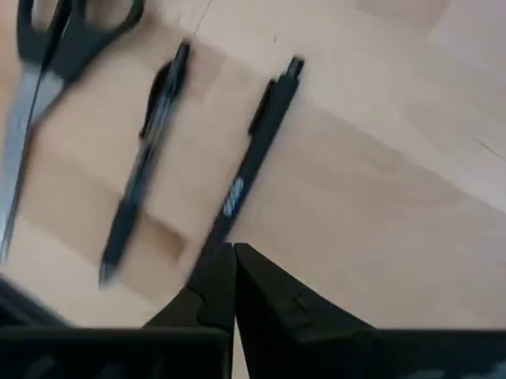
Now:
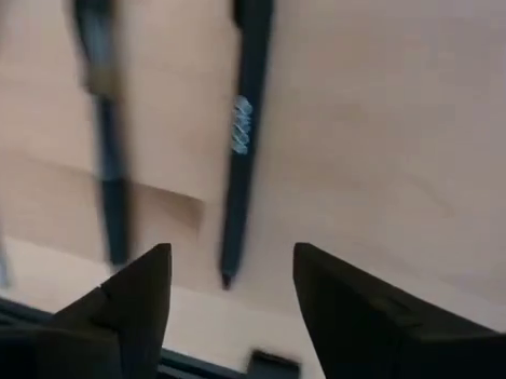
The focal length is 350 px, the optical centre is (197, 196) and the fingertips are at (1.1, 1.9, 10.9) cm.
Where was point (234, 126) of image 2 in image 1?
[229, 195]
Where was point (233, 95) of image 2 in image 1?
[234, 175]
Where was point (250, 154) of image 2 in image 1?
[232, 219]
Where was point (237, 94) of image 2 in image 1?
[237, 175]
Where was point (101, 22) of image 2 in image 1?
[167, 101]
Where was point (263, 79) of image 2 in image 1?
[257, 172]
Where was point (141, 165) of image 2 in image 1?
[153, 200]
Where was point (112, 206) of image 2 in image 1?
[122, 222]
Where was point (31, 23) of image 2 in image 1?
[121, 83]
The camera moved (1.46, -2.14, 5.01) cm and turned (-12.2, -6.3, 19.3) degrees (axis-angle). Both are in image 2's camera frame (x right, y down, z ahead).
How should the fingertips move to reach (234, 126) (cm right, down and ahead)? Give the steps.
Same point in image 1: (229, 195)
Lens distortion: small
With the camera's turn undone = (229, 195) rotated by (12.2, 6.3, -19.3) degrees = (254, 102)
Parallax in y = 102 − 126 = -24 px
Pixels from centre = 102 − 196 = -94 px
Depth = (focal length × move down − pixels from centre × move ahead) / parallax = (350 × (-2.14) − (-94) × 5.01) / (-24) = (-749 − (-470.94)) / (-24) = -278.06 / (-24) = 11.6 cm
Right of the camera = (x − centre x) × depth / focal length = (234 − 197) × 11.6 / 350 = 1.2 cm
Down from the camera = (y − centre y) × depth / focal length = (126 − 196) × 11.6 / 350 = -2.3 cm
From the fingertips = (right, down, depth) − fingertips = (1.2, -2.3, 11.6) − (1.1, 1.9, 10.9) = (0.1, -4.2, 0.7) cm
If I closed now, would that point be between the fingertips? no
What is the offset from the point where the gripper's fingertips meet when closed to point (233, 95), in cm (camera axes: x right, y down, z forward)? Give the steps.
Same point in image 1: (234, 175)
Lens distortion: small
With the camera's turn undone = (234, 175) rotated by (12.2, 6.3, -19.3) degrees = (253, 80)
Parallax in x = 253 − 233 = 20 px
Pixels from centre = 253 − 197 = 56 px
Depth = (focal length × move right − pixels from centre × move ahead) / parallax = (350 × 1.46 − 56 × 5.01) / 20 = (511 − 280.56) / 20 = 230.44 / 20 = 11.5 cm
Right of the camera = (x − centre x) × depth / focal length = (233 − 197) × 11.5 / 350 = 1.2 cm
Down from the camera = (y − centre y) × depth / focal length = (95 − 196) × 11.5 / 350 = -3.3 cm
From the fingertips = (right, down, depth) − fingertips = (1.2, -3.3, 11.5) − (1.1, 1.9, 10.9) = (0.1, -5.2, 0.6) cm
If I closed now, would that point be between the fingertips? no
